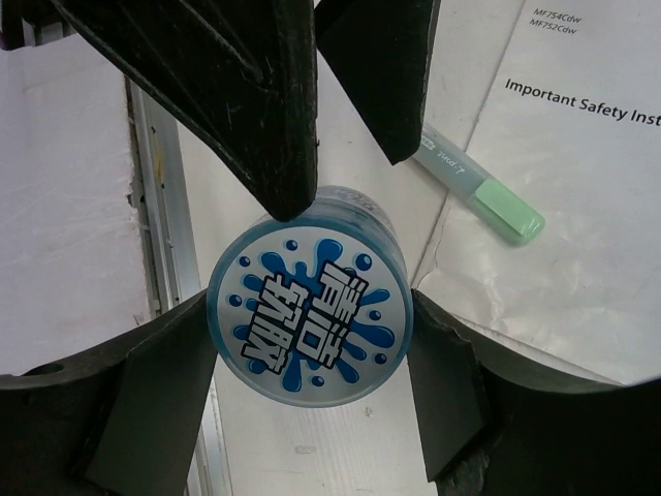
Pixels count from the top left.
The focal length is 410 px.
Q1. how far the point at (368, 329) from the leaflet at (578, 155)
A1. Approx. 22.2 cm.

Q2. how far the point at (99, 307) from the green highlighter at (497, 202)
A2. Approx. 30.4 cm.

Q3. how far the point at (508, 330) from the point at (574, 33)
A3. Approx. 20.6 cm.

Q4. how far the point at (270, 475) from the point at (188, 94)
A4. Approx. 26.2 cm.

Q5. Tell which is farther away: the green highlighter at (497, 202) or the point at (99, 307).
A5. The point at (99, 307).

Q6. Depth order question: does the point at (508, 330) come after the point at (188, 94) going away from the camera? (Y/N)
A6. Y.

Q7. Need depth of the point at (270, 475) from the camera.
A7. Approx. 27.8 cm.

